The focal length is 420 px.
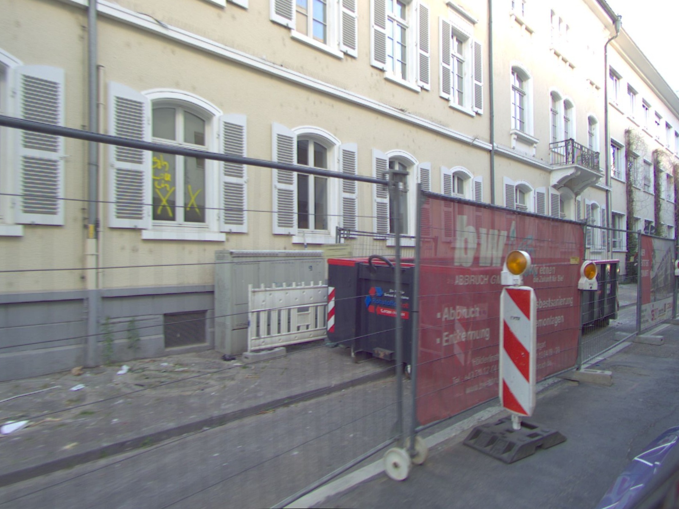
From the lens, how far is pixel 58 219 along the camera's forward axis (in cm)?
531

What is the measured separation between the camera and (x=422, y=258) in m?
3.23

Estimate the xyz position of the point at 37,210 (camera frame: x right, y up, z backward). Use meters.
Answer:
(-3.88, 0.54, -5.14)

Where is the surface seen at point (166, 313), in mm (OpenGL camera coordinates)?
(-2689, -888, -6388)

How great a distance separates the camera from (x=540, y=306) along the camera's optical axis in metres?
4.78

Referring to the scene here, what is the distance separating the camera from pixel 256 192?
298 inches

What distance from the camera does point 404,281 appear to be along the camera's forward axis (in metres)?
3.05

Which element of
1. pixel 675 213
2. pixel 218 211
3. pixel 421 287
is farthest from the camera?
pixel 675 213

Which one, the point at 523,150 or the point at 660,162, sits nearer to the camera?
the point at 523,150

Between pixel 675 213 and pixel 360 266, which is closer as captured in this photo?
pixel 360 266

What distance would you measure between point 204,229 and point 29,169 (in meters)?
2.61

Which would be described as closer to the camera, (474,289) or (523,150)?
(474,289)

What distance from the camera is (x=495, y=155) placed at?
45.7 ft

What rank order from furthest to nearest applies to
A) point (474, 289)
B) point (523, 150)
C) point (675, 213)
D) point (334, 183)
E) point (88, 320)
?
point (675, 213)
point (523, 150)
point (334, 183)
point (88, 320)
point (474, 289)

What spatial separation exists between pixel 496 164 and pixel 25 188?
12.8 metres

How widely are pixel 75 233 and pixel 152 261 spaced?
1129 millimetres

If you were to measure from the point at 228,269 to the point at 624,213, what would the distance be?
26620mm

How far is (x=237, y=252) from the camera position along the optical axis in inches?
254

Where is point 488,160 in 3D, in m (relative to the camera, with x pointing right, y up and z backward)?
(4.67, 2.86, -13.61)

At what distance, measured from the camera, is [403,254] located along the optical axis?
10.0 ft

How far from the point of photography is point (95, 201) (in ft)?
18.4

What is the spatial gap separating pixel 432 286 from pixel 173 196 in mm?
4887

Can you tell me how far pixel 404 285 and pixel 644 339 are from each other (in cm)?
720
